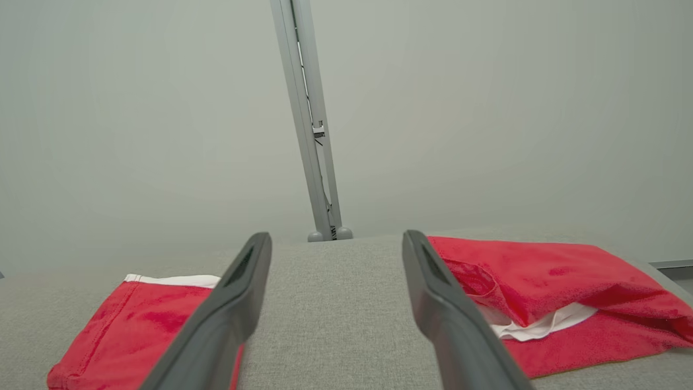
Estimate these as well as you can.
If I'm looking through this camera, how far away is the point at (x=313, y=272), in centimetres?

41.8 cm

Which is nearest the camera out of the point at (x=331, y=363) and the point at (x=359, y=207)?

the point at (x=331, y=363)

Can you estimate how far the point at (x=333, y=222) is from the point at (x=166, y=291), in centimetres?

47.9 cm

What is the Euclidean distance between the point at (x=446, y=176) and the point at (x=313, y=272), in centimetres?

42.6 cm

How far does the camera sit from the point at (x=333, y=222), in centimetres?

78.6 cm

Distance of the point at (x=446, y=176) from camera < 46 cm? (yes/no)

no

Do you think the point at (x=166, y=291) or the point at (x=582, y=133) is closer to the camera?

the point at (x=166, y=291)

